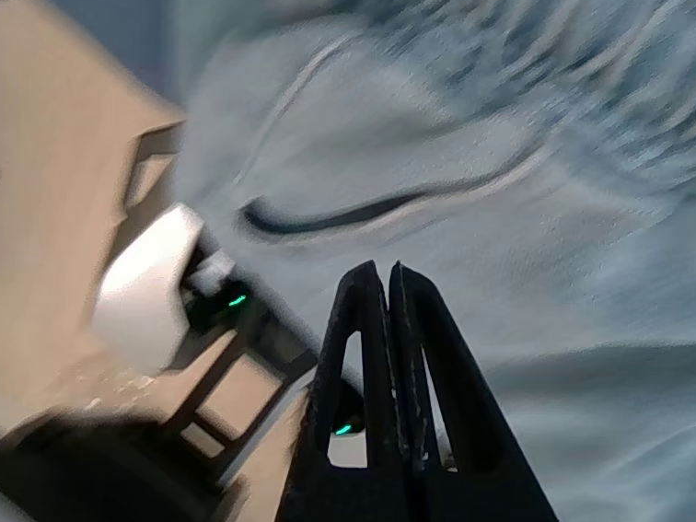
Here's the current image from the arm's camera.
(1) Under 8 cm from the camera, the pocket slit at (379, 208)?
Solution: No
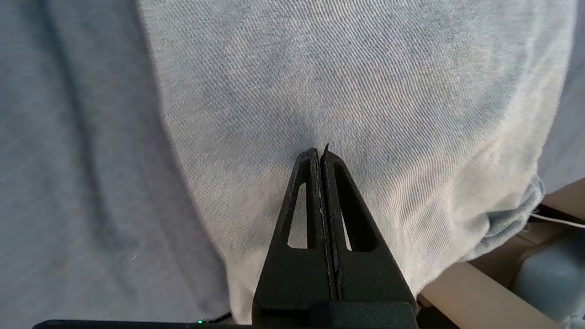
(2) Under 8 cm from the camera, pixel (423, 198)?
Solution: No
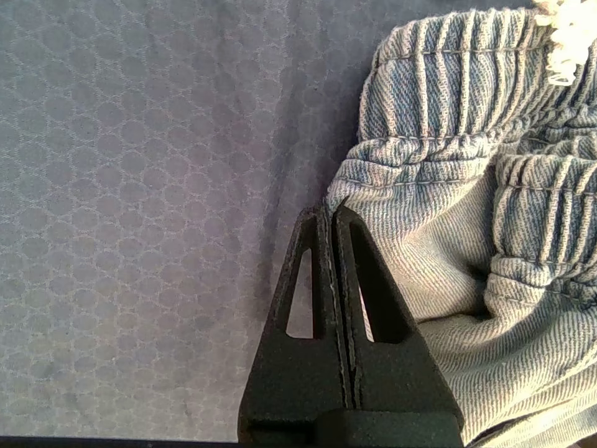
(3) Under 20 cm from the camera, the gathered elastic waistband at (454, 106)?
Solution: Yes
